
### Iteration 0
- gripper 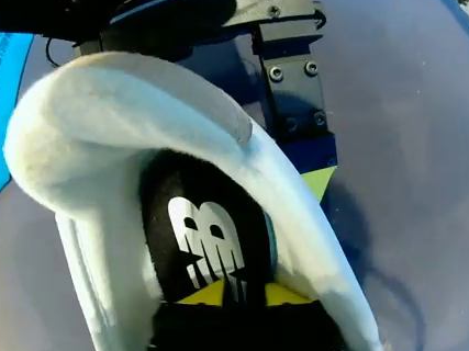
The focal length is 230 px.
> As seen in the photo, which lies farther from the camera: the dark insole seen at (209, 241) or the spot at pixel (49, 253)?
spot at pixel (49, 253)
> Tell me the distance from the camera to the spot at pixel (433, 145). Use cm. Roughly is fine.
13
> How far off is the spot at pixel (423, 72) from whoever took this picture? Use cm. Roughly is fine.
13
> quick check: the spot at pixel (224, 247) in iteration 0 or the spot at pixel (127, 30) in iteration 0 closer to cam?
spot at pixel (127, 30) in iteration 0
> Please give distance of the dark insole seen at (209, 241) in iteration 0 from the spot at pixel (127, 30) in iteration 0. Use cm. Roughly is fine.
10

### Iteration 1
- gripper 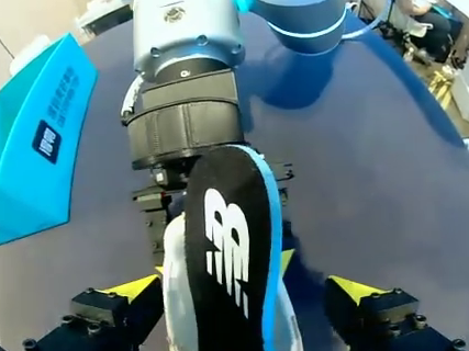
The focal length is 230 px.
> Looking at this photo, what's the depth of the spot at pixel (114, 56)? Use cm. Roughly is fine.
47

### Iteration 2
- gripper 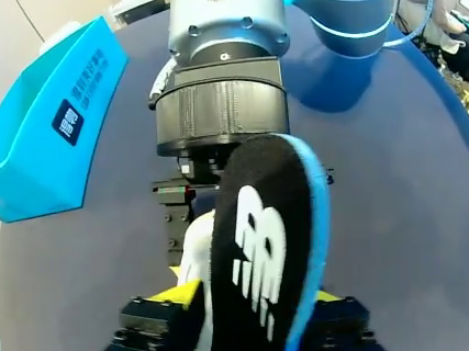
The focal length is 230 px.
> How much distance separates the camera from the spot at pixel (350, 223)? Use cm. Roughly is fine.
21
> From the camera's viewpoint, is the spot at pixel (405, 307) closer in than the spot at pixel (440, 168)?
yes
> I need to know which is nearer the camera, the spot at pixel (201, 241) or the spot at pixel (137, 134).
spot at pixel (201, 241)
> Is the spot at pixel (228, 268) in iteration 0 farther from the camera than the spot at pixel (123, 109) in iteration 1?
no
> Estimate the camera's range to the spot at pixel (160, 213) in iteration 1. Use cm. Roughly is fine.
19
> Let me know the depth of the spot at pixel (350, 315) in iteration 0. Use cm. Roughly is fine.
6
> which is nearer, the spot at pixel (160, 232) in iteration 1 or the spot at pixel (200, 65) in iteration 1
spot at pixel (200, 65) in iteration 1
